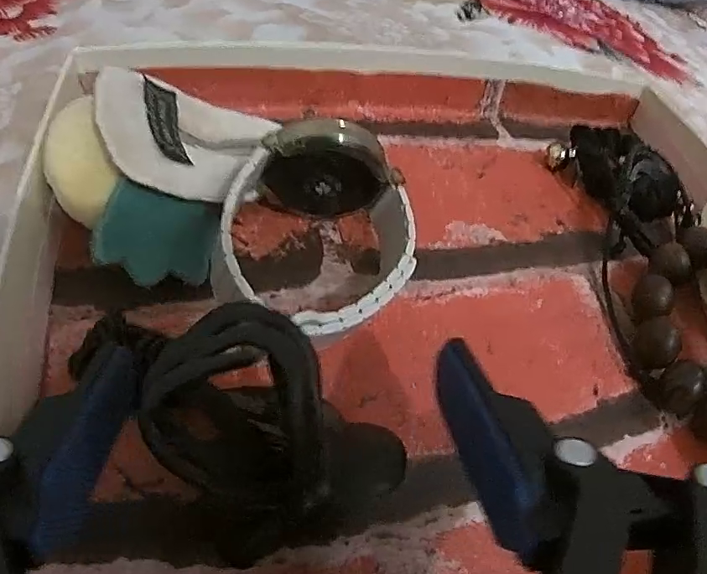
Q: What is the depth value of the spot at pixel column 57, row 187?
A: 13.6 cm
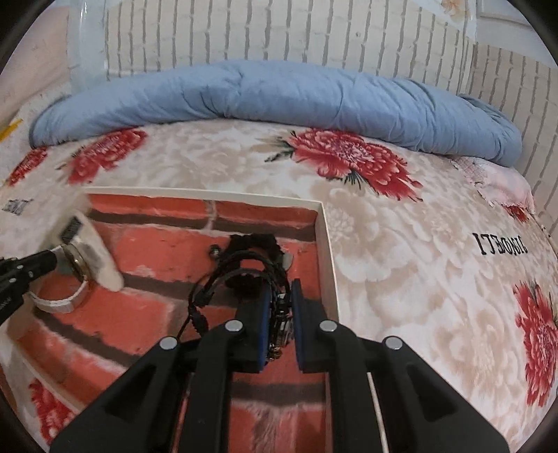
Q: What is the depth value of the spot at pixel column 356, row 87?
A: 43.9 cm
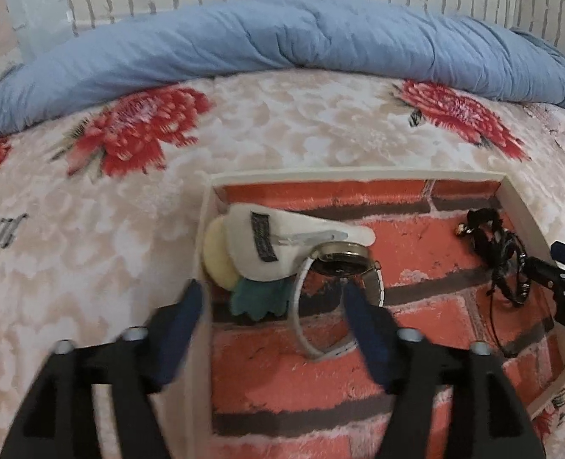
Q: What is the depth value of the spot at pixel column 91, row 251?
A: 19.7 cm
